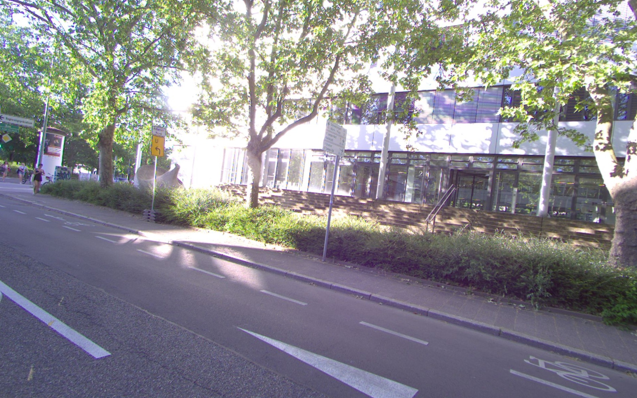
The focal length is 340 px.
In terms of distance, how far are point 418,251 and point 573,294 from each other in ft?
10.4

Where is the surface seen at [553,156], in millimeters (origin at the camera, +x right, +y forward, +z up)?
(9830, 14257, 1695)

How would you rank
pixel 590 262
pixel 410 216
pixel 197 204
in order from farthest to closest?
pixel 410 216
pixel 197 204
pixel 590 262

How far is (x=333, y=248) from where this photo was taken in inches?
370

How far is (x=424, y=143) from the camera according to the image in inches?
833

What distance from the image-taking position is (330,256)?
9.47 m

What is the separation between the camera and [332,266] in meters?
8.72

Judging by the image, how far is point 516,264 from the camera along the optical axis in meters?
7.21

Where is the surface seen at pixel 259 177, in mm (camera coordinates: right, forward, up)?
(-2040, 11932, 728)

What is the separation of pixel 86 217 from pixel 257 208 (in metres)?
6.41

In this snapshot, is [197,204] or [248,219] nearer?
[248,219]

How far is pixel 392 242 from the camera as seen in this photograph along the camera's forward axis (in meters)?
9.06

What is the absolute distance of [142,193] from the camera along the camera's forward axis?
1449cm

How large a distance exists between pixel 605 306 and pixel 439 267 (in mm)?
3040

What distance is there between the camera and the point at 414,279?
26.3 feet

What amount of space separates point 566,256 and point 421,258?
2.91 m

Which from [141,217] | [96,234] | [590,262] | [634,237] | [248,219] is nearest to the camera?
[634,237]

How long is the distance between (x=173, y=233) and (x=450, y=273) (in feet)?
27.4

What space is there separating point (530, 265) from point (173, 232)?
10.0m

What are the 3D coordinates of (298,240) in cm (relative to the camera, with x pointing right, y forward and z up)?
(-56, 1005, -117)

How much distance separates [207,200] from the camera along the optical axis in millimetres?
12963

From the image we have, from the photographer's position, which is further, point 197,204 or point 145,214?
point 145,214

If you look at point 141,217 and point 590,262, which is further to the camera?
point 141,217
